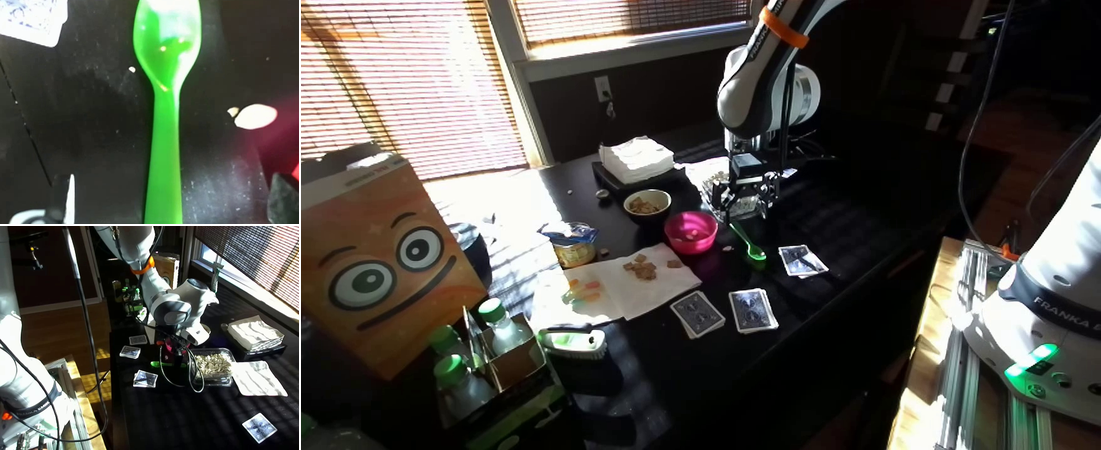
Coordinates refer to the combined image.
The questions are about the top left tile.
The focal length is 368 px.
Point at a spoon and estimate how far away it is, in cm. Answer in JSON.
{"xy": [166, 110], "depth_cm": 19.4}
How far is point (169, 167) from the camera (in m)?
0.202
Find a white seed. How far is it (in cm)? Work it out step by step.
Location: (256, 115)
Opposite edges: (234, 120), (276, 112)
Span in pixels = √((276 - 234)² + (120 - 112)²) = 43 px
Actual span ≈ 2.4 cm
Depth = focal length × actual span / span in pixels = 368 × 2.4 / 43 = 20.5 cm
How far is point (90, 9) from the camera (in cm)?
18.5
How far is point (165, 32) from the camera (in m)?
0.181
